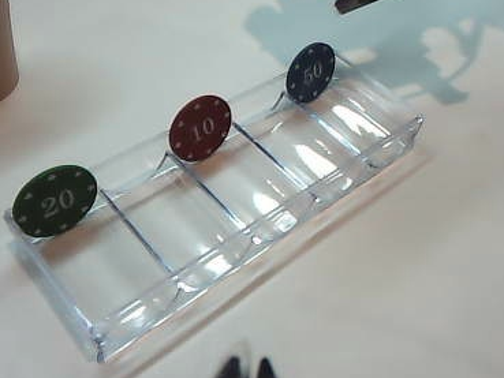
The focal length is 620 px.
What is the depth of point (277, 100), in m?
0.38
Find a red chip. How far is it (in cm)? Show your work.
Pixel: (202, 123)
Opposite edges: (174, 153), (225, 102)
Size in the image = sqrt((225 - 174)^2 + (153 - 102)^2) = 72 px
Actual size: about 3.7 cm
Depth = focal length * actual size / size in the image = 620 * 3.7 / 72 = 31.9 cm
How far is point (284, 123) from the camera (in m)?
0.36
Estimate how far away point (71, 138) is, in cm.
33.8
